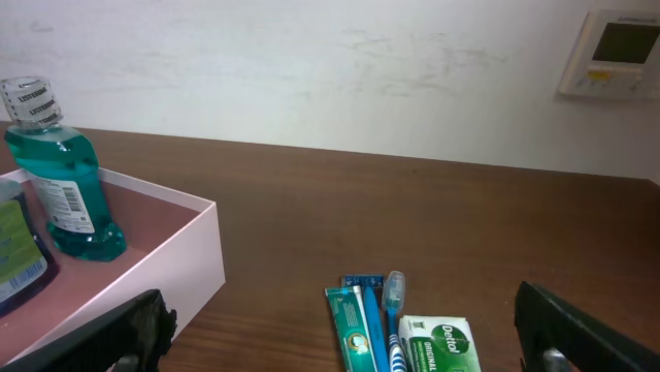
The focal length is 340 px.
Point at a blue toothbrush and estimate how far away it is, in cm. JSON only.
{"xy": [395, 284], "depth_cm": 30.6}
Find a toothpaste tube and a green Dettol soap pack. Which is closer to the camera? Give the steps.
Toothpaste tube: pixel (344, 298), depth ~ 30.5 cm
Green Dettol soap pack: pixel (436, 336), depth ~ 25.1 cm
Depths: 25.1 < 30.5
Closer to the camera: green Dettol soap pack
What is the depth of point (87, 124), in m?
0.649
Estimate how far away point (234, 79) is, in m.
0.587
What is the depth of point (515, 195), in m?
0.530
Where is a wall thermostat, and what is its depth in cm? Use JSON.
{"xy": [613, 68], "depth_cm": 53.5}
